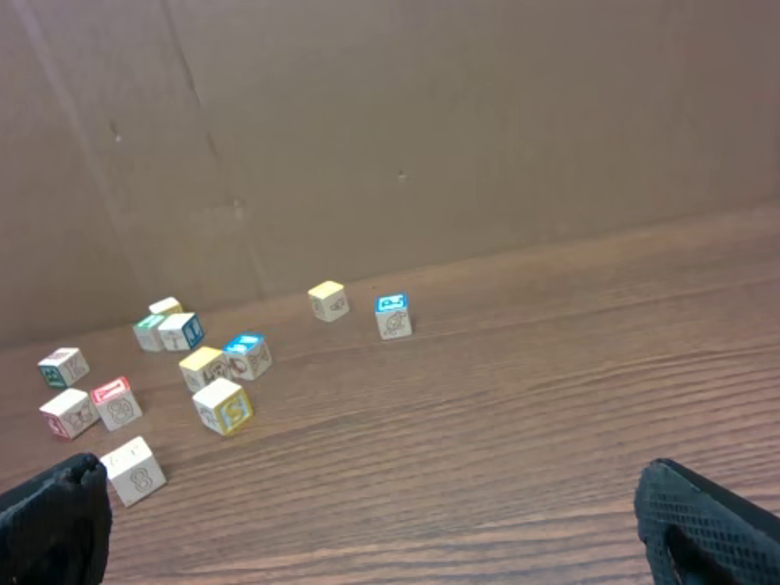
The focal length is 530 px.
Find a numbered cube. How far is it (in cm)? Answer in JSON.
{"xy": [221, 405], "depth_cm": 40.8}
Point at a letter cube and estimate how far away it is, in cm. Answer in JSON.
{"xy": [62, 366], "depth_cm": 53.4}
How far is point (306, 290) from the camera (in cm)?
64.5
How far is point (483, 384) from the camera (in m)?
0.41
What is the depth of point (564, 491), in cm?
30.0
